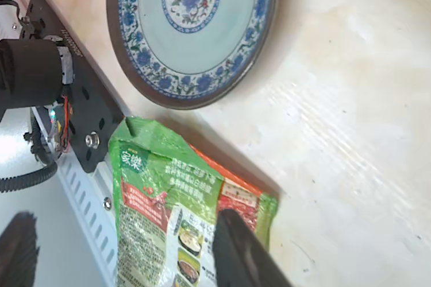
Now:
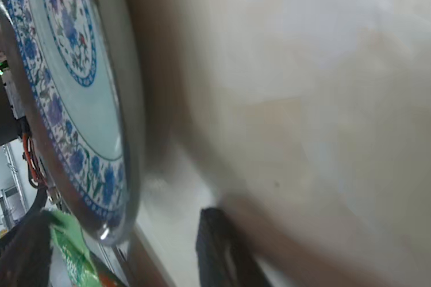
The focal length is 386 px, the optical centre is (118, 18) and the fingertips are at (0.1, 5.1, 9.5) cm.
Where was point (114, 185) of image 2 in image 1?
[212, 81]
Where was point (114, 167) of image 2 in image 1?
[210, 73]
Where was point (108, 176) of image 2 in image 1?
[202, 80]
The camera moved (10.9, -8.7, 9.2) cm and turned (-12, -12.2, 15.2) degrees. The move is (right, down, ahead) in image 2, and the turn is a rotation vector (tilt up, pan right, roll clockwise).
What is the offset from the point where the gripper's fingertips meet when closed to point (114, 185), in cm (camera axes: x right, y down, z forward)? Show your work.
Same point in image 1: (212, 81)
Lens distortion: small
Corrected for the turn = (212, 81) rotated by (12, 12.2, -15.2) degrees = (307, -38)
Parallax in y = -38 - 185 = -223 px
Pixels from centre = -38 - 18 = -56 px
Depth = (focal length · move down - pixels from centre · move ahead) / parallax = (386 · (-8.7) - (-56) · 9.2) / (-223) = (-3358.2 - (-515.2)) / (-223) = -2843 / (-223) = 12.7 cm
Right of the camera ≈ -0.1 cm
Down from the camera ≈ 5.1 cm
Offset = (right, down, depth) - fingertips = (-0.1, 5.1, 12.7) - (0.1, 5.1, 9.5) = (-0.2, 0.0, 3.2) cm
Between the fingers? no
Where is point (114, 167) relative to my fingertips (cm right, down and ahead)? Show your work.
Same point in image 1: (210, 73)
Lens distortion: small
Corrected for the turn = (210, 73) rotated by (12, 12.2, -15.2) degrees = (303, -46)
Parallax in y = -46 - 167 = -213 px
Pixels from centre = -46 - 18 = -64 px
Depth = (focal length · move down - pixels from centre · move ahead) / parallax = (386 · (-8.7) - (-64) · 9.2) / (-213) = (-3358.2 - (-588.8)) / (-213) = -2769.4 / (-213) = 13.0 cm
Right of the camera ≈ -0.1 cm
Down from the camera ≈ 4.7 cm
Offset = (right, down, depth) - fingertips = (-0.1, 4.7, 13.0) - (0.1, 5.1, 9.5) = (-0.2, -0.4, 3.5) cm
Between the fingers? no
